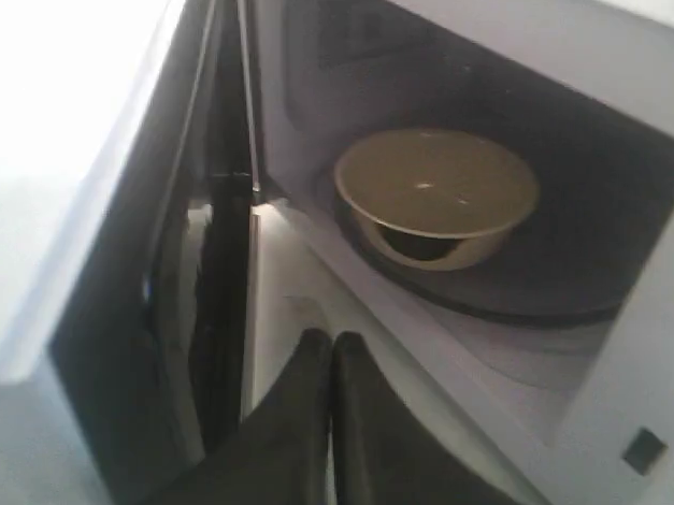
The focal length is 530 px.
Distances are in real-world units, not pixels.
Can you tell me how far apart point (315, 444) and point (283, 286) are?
35.5cm

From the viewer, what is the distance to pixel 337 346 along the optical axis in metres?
0.107

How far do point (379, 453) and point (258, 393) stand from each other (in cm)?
29.6

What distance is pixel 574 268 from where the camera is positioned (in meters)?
0.383

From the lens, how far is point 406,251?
1.239ft

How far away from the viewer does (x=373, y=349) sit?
0.386 meters

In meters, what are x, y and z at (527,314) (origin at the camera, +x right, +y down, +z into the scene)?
(0.122, 0.040, 0.345)

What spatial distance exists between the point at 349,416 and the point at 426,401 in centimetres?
28.7

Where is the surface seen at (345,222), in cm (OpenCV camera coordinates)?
(0.7, -2.3, 41.2)

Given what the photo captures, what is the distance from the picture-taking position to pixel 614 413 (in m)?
0.197

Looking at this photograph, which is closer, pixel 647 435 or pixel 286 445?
pixel 286 445

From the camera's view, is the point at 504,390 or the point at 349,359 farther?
the point at 504,390

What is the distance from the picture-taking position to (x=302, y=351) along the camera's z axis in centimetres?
10.4

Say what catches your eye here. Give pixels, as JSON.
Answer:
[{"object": "cream bowl", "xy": [436, 191]}]

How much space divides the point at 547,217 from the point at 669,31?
30.3 cm

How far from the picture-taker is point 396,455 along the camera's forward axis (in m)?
0.071

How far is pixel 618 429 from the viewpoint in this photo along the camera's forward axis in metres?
0.199

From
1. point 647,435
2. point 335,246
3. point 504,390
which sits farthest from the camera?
point 335,246
